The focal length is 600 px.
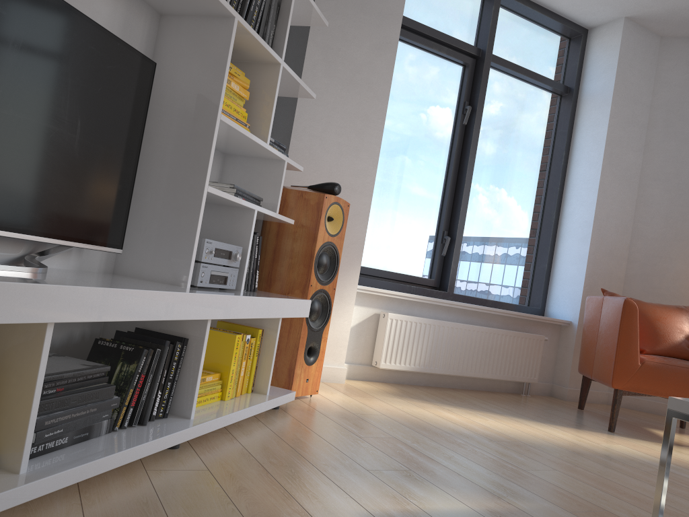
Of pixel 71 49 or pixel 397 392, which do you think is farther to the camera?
pixel 397 392

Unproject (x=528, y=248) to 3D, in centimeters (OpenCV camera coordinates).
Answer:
(151, -9, 490)

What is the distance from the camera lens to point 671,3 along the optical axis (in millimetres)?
4343

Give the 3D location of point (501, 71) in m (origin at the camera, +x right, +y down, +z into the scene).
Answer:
(1.23, -1.47, 4.69)

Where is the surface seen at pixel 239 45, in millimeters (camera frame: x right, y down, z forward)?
(-401, -816, 2285)

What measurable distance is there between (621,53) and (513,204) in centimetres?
141

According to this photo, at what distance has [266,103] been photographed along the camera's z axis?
2416 millimetres

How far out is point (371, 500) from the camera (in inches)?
67.5

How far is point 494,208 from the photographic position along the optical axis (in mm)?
4713

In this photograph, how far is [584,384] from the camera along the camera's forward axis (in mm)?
4168

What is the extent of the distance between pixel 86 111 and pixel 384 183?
2.75 m

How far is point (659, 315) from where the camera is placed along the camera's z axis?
3.84 m

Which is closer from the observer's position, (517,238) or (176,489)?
(176,489)

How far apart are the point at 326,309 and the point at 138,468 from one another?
1.47m

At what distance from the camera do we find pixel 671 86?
4788mm

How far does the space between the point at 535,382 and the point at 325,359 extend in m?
1.78

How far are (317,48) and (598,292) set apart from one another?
2.85 m

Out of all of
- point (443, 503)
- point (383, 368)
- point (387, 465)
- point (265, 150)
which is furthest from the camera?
point (383, 368)

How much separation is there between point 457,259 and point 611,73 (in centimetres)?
193

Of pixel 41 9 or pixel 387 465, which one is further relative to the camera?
pixel 387 465

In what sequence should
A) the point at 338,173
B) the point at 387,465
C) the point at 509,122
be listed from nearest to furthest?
the point at 387,465 < the point at 338,173 < the point at 509,122

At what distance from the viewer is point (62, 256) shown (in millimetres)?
1847

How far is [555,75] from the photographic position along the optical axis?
16.3 ft
